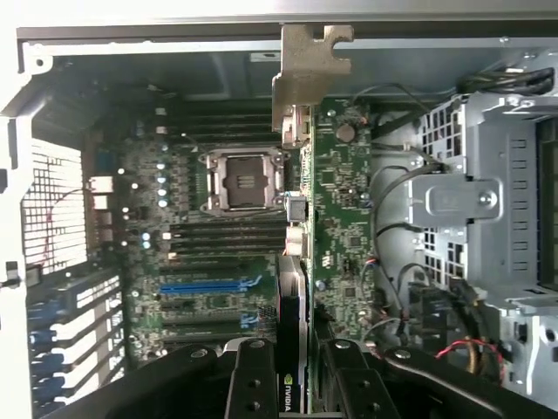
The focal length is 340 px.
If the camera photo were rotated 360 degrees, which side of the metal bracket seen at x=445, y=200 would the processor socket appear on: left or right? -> left
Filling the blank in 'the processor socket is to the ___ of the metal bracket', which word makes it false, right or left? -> right
